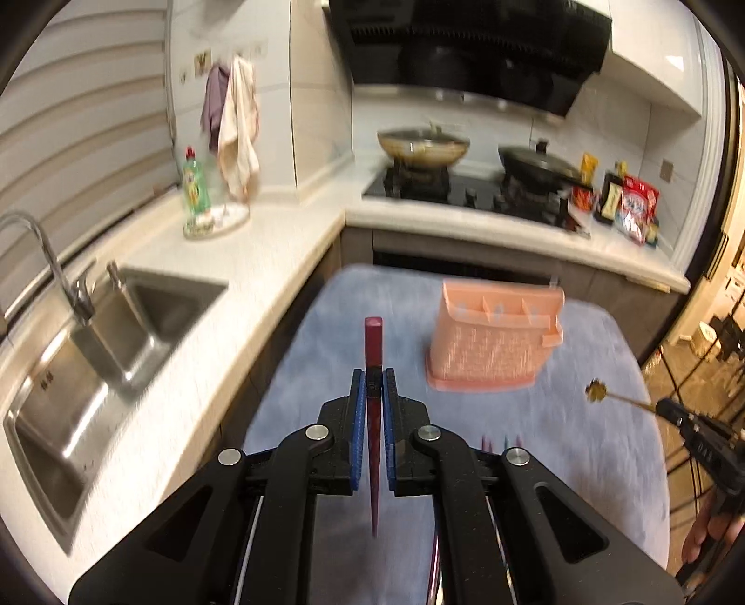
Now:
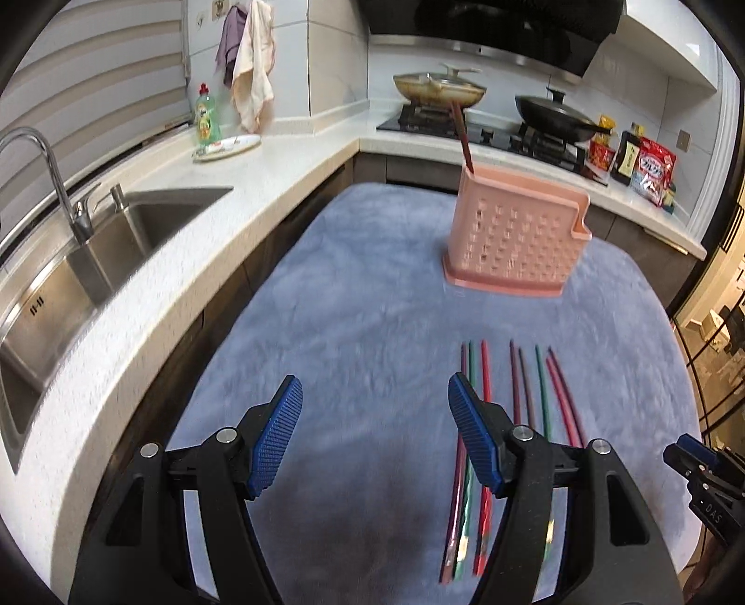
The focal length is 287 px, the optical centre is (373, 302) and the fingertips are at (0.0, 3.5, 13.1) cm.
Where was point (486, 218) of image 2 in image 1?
[464, 340]
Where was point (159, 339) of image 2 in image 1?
[189, 458]
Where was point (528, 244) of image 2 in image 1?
[502, 354]
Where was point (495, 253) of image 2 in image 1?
[472, 362]
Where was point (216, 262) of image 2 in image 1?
[226, 382]
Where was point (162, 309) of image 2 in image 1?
[187, 430]
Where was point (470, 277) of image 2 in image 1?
[450, 378]
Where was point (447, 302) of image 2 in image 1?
[428, 405]
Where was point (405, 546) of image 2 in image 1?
[398, 598]
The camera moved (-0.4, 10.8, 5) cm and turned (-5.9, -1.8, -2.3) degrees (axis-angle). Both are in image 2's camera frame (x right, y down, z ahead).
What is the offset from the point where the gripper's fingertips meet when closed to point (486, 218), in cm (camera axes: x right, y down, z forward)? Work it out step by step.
Same point in image 1: (464, 340)
Lens distortion: too large to triangulate
Estimated depth ≈ 28.6 cm
Right of the camera ≈ 12.3 cm
Down from the camera ≈ -9.2 cm
From the fingertips = (right, down, depth) - fingertips = (12.3, -9.2, 28.6) - (0.0, 3.5, 13.1) = (12.3, -12.7, 15.5) cm
Between the fingers? no
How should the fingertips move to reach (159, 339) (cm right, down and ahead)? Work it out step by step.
Same point in image 1: (189, 458)
Lens distortion: too large to triangulate
Estimated depth ≈ 22.7 cm
Right of the camera ≈ -21.5 cm
Down from the camera ≈ 3.8 cm
From the fingertips = (right, down, depth) - fingertips = (-21.5, 3.8, 22.7) - (0.0, 3.5, 13.1) = (-21.5, 0.3, 9.6) cm
Between the fingers? no
